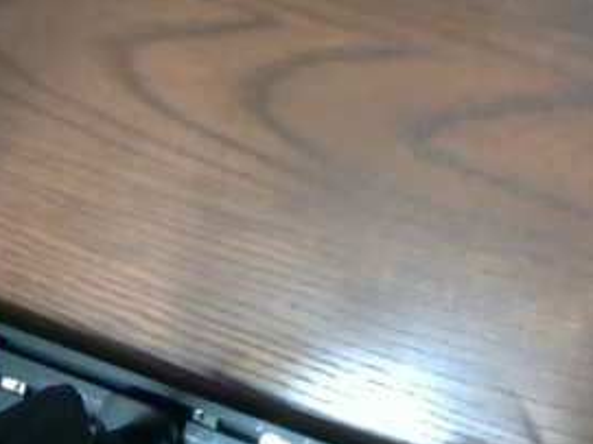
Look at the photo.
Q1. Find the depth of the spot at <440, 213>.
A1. 14.4 in or so.

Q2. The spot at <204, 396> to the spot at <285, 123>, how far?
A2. Best guess: 6.1 in.

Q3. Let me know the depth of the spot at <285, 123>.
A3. It's about 15.9 in away.

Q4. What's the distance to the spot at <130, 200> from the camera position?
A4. It's 17.2 in away.

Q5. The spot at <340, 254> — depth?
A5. About 15.2 in from the camera.

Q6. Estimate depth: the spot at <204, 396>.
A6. Somewhere near 16.0 in.

